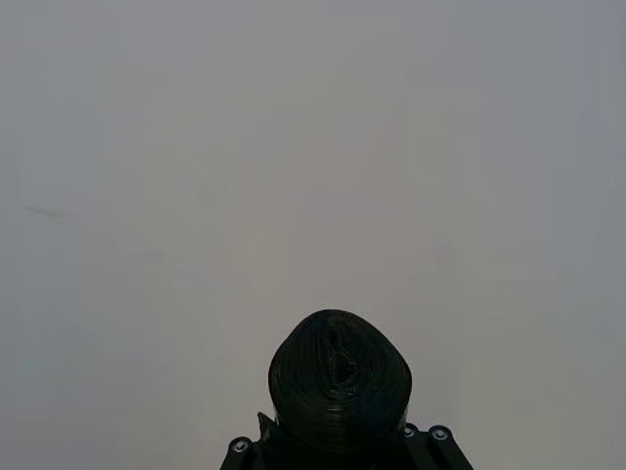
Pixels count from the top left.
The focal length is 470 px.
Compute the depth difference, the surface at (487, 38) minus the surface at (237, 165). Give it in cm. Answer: -5.7 cm
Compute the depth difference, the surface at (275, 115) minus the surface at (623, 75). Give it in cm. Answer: 5.7 cm
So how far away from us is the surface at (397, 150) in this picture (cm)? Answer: 29.8 cm
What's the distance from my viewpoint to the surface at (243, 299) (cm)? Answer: 34.8 cm
